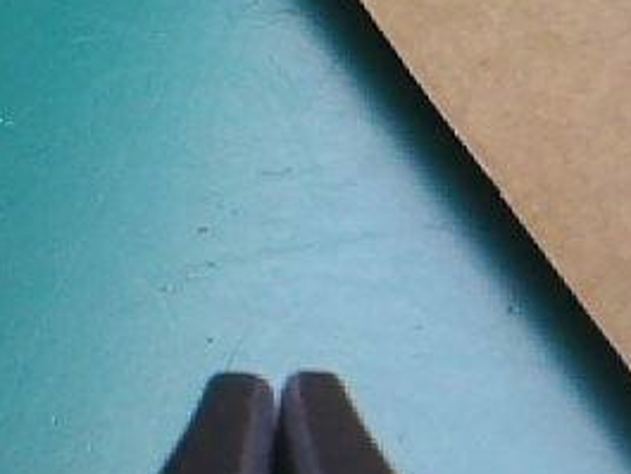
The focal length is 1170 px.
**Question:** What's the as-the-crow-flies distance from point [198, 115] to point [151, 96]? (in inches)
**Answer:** 0.5 inches

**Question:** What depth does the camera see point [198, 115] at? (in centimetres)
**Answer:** 26.7 centimetres

